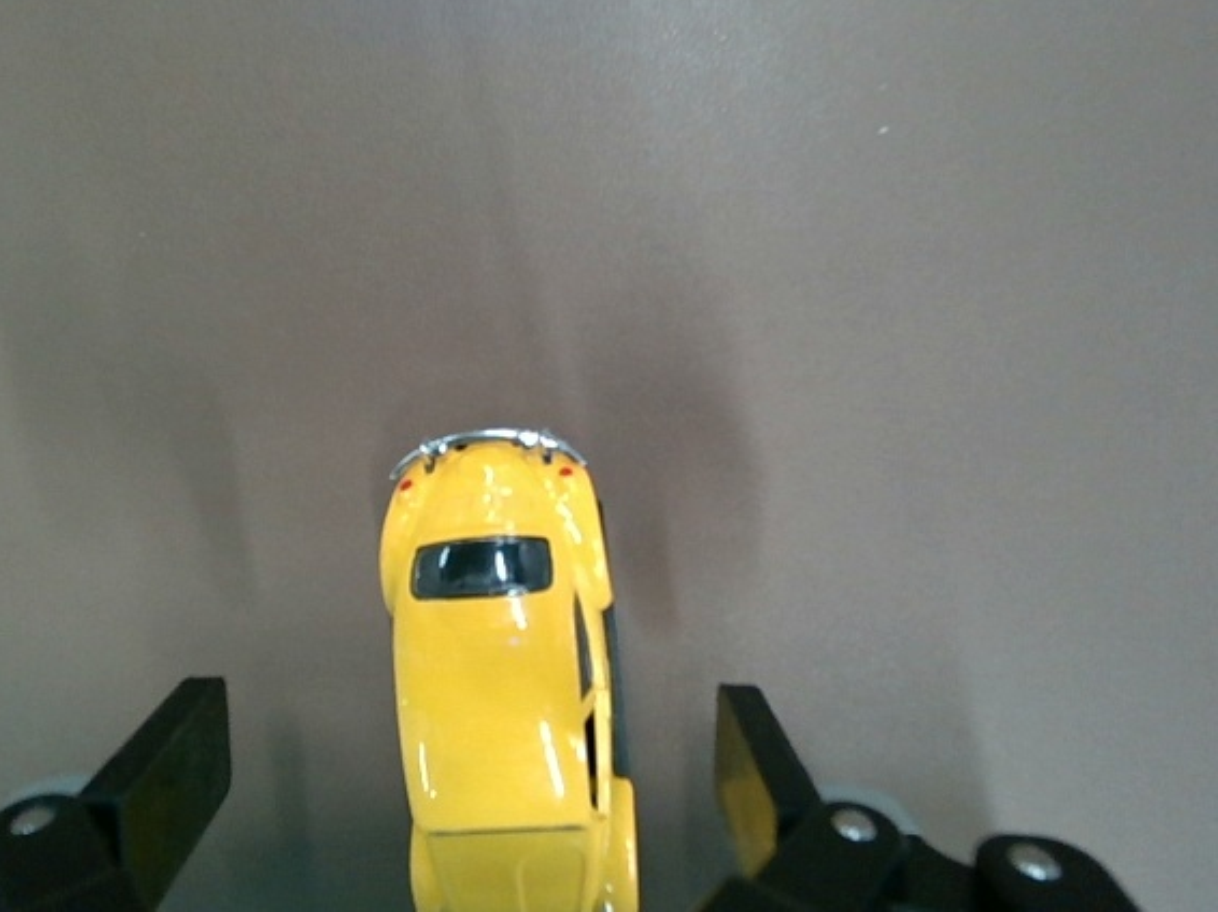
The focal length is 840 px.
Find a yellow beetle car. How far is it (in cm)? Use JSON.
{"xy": [493, 540], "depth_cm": 15.0}
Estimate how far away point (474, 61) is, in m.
0.177
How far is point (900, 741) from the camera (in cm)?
17.7
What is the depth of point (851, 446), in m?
0.175
